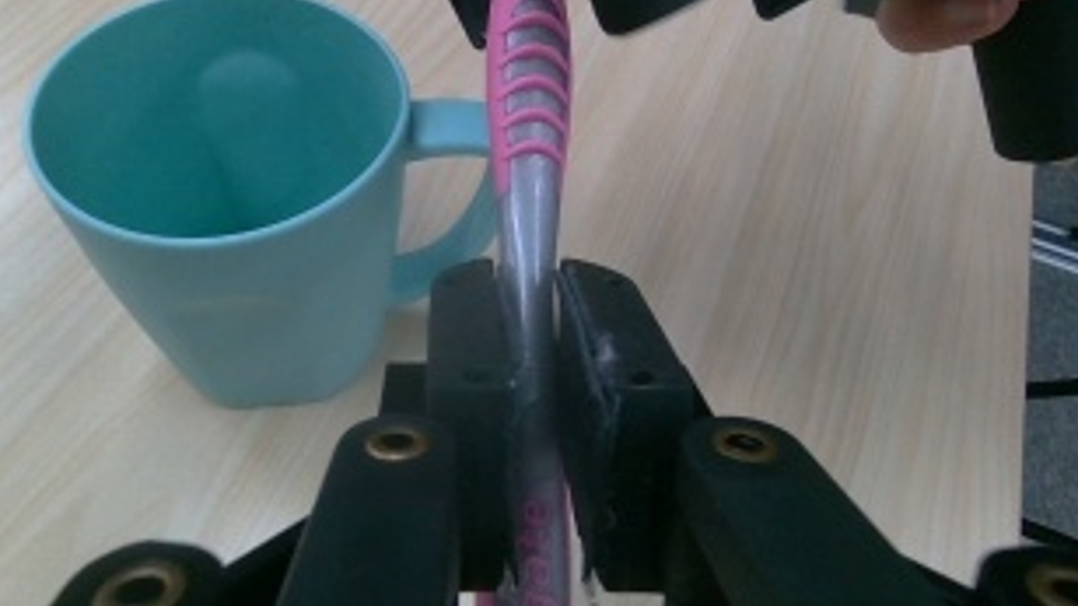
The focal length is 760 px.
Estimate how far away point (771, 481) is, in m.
0.07
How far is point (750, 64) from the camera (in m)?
0.36
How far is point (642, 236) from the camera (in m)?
0.29
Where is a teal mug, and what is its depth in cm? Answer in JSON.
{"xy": [229, 127], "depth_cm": 23.2}
